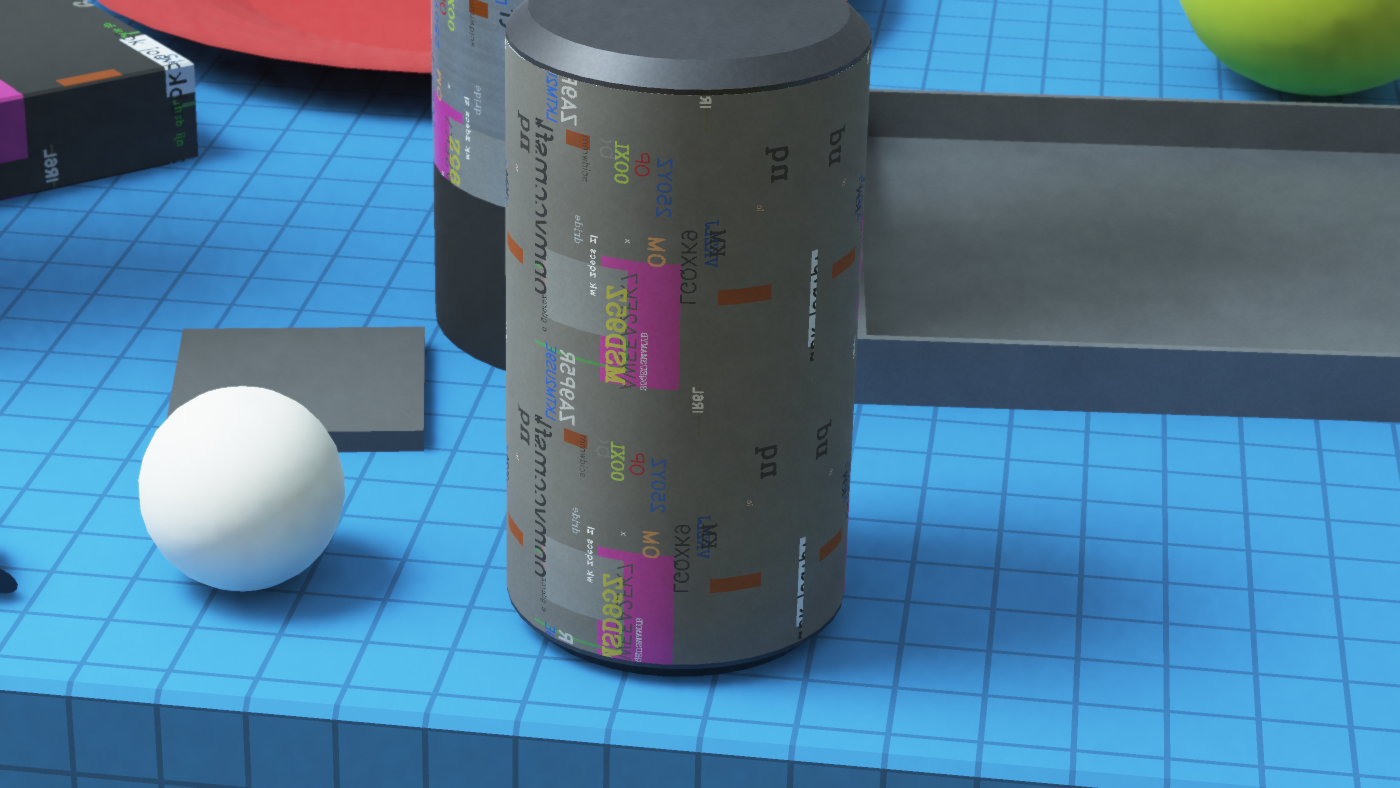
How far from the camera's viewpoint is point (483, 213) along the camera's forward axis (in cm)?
69.9

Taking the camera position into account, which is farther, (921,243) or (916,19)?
(916,19)

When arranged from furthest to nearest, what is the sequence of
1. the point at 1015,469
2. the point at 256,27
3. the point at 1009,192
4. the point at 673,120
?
1. the point at 256,27
2. the point at 1009,192
3. the point at 1015,469
4. the point at 673,120

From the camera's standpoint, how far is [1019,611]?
614 mm

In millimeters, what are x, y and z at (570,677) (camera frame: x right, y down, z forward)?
(-24, 53, 587)

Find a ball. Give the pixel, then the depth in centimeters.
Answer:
[241,488], 59.1 centimeters

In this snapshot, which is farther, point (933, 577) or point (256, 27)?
point (256, 27)

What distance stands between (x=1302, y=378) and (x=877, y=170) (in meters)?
0.166

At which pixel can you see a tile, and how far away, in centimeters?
(320, 375), 69.4 centimeters

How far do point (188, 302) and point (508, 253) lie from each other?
0.188m

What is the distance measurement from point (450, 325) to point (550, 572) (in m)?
0.149

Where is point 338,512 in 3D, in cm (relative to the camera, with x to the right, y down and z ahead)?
(-7.0, 2.3, 60.7)

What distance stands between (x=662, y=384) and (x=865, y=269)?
21.1 cm

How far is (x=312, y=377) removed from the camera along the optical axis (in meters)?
0.693

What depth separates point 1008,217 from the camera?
0.795 m

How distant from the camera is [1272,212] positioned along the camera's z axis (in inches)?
31.59

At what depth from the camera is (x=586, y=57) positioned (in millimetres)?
541

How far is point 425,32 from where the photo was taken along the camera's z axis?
91.4 cm

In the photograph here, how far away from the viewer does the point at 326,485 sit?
60.1cm
